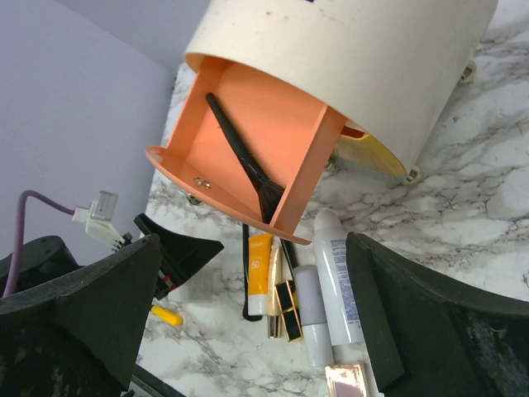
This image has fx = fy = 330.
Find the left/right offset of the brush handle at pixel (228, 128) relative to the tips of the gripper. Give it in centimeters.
Left 3.0 cm

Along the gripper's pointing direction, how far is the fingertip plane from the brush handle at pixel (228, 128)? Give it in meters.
0.172 m

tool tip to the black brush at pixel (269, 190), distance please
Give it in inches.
4.3 in

